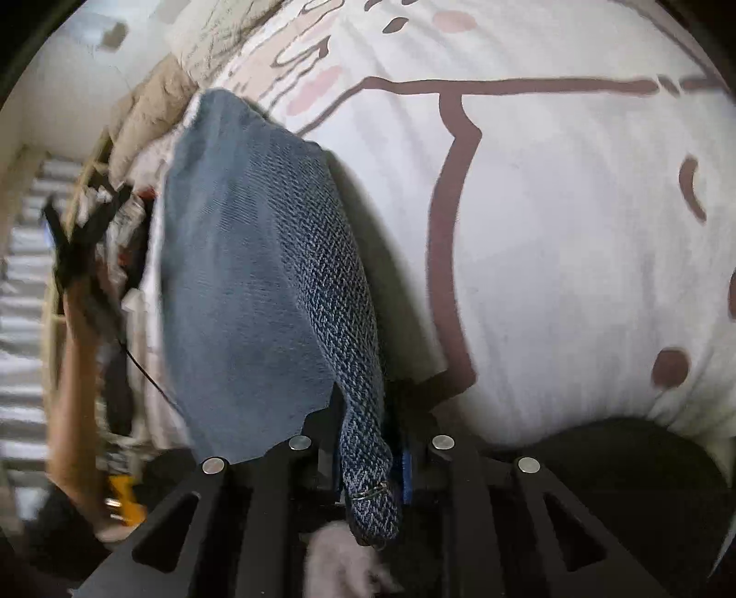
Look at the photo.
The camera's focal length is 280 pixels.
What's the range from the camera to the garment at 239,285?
18.9 centimetres.
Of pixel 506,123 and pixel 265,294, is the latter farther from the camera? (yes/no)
Yes.
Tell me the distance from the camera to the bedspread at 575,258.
8.1 centimetres.
